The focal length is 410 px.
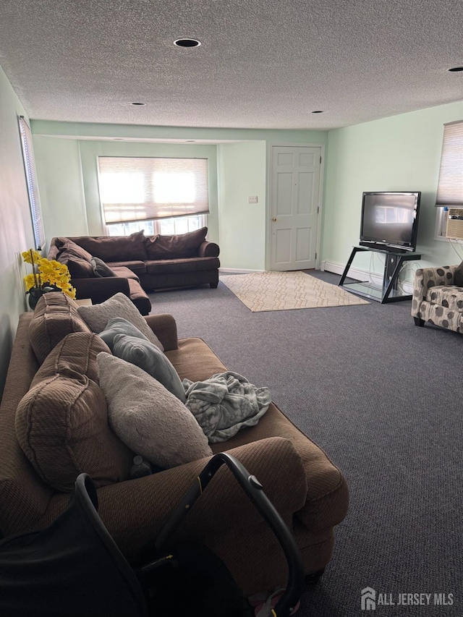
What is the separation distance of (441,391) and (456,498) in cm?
114

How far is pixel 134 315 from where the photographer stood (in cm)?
237

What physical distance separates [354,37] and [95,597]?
3.04m

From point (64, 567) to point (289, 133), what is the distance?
6.94 m

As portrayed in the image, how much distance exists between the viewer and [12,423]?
48.1 inches

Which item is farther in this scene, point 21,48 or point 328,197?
point 328,197

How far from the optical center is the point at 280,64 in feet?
10.1

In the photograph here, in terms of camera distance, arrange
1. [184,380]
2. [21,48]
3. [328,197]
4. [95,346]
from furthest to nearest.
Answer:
1. [328,197]
2. [21,48]
3. [184,380]
4. [95,346]

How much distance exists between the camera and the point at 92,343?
1.63 metres

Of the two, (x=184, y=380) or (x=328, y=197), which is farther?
(x=328, y=197)

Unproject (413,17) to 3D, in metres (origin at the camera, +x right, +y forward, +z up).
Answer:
(1.01, 2.28, 1.62)

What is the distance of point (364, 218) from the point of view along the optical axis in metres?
5.93

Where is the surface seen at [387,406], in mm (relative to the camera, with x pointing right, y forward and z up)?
(1037, 2729, -655)

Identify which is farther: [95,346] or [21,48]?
[21,48]

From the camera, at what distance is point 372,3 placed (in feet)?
6.93

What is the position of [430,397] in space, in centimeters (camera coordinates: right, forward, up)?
(138, 284, -62)

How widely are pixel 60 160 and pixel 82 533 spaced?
6.64 m

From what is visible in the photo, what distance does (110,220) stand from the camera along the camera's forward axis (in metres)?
7.09

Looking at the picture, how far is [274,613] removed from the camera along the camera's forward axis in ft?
2.57

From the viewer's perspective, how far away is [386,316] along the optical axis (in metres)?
4.68

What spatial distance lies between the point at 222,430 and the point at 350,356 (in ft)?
7.17

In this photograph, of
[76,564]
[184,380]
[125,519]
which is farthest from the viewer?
[184,380]

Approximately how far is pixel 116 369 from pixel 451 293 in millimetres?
3538
